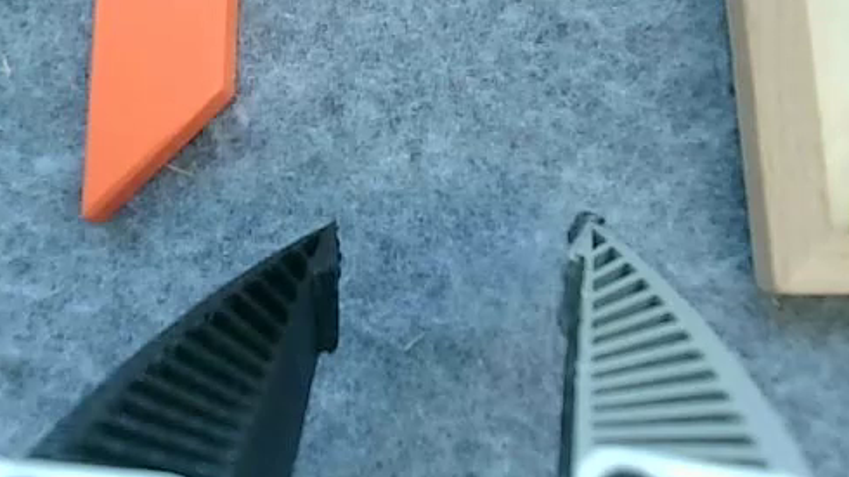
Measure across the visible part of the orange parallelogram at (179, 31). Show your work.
True size ~ 2.6 cm
Edge pixels: (94, 27), (238, 35)
Size in the image = sqrt((238 - 94)**2 + (35 - 27)**2) = 144 px
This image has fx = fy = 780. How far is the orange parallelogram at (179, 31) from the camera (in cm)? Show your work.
Distance = focal length * true size / size in the image = 780 * 2.6 / 144 = 14.1 cm
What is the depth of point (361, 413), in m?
0.133
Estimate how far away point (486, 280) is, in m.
0.134
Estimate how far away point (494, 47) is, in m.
0.140
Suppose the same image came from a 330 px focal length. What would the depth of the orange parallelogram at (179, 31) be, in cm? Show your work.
Distance = focal length * true size / size in the image = 330 * 2.6 / 144 = 6.0 cm
